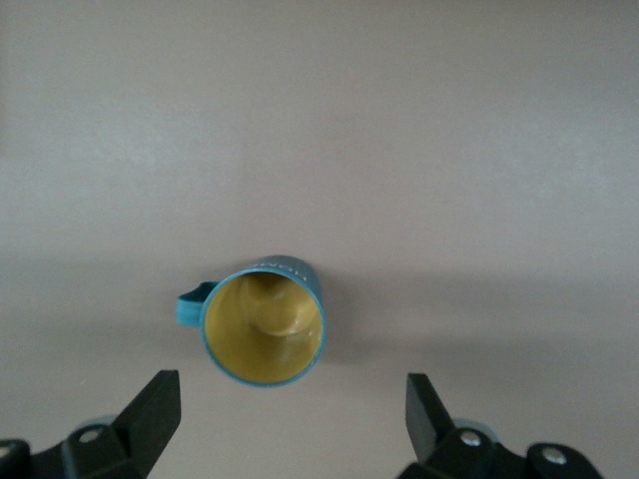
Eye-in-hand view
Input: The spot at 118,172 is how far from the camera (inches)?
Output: The spot at 118,172 sits about 13.4 in away.
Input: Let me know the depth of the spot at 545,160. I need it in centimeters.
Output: It's about 33.5 cm away.
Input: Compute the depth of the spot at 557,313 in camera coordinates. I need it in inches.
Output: It's about 13.6 in away.
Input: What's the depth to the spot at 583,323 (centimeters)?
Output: Roughly 34.6 cm.
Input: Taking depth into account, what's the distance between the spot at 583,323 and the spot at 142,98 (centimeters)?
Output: I'd say 44.2 cm.
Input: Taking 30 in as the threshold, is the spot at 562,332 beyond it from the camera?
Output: no
